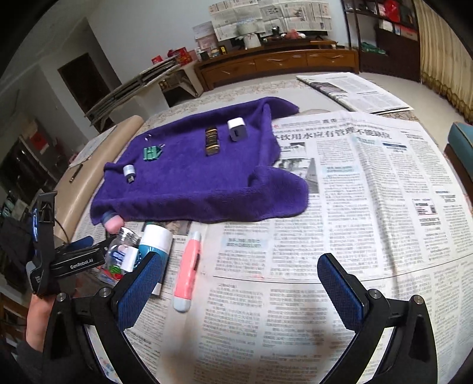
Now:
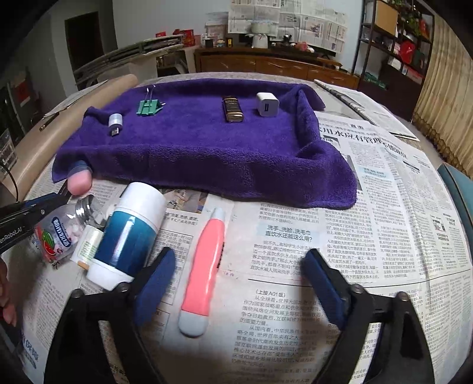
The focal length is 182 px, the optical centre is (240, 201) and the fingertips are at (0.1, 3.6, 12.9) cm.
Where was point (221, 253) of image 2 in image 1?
[197, 261]
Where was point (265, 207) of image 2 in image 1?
[228, 225]
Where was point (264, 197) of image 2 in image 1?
[226, 218]
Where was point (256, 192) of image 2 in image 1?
[219, 216]
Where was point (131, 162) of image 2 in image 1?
[142, 208]
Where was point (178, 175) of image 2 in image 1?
[171, 212]
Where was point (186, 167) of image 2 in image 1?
[173, 207]
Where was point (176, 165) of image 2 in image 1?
[167, 207]
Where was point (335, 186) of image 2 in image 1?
[284, 198]
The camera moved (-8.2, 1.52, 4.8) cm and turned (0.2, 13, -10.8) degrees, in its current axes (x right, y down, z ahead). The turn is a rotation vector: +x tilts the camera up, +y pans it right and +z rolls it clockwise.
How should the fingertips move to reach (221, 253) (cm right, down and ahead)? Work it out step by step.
Match in image 1: (197, 261)
Lens distortion: small
Without the rotation = (197, 261) rotated by (-0.2, -13, 10.8) degrees = (138, 253)
Shift in x = 138 - 221 = -83 px
Pixels from centre = 138 - 240 = -102 px
Depth = (focal length * move right - pixels from centre * move ahead) / shift = (182 * (-8.2) - (-102) * 4.8) / (-83) = (-1492.4 - (-489.6)) / (-83) = -1002.8 / (-83) = 12.1 cm
Right of the camera = (x - centre x) * depth / focal length = (221 - 240) * 12.1 / 182 = -1.3 cm
Down from the camera = (y - centre y) * depth / focal length = (253 - 201) * 12.1 / 182 = 3.5 cm
Offset = (right, down, depth) - fingertips = (-1.3, 3.5, 12.1) - (0.1, 3.6, 12.9) = (-1.4, -0.1, -0.8) cm
Is that point where the fingertips would close? yes
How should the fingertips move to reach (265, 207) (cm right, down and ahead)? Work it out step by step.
Match in image 1: (228, 225)
Lens distortion: small
Without the rotation = (228, 225) rotated by (-0.2, -13, 10.8) degrees = (181, 220)
Shift in x = 181 - 265 = -84 px
Pixels from centre = 181 - 240 = -59 px
Depth = (focal length * move right - pixels from centre * move ahead) / shift = (182 * (-8.2) - (-59) * 4.8) / (-84) = (-1492.4 - (-283.2)) / (-84) = -1209.2 / (-84) = 14.4 cm
Right of the camera = (x - centre x) * depth / focal length = (265 - 240) * 14.4 / 182 = 2.0 cm
Down from the camera = (y - centre y) * depth / focal length = (207 - 201) * 14.4 / 182 = 0.5 cm
Offset = (right, down, depth) - fingertips = (2.0, 0.5, 14.4) - (0.1, 3.6, 12.9) = (1.9, -3.1, 1.5) cm
Is that point where the fingertips would close? no
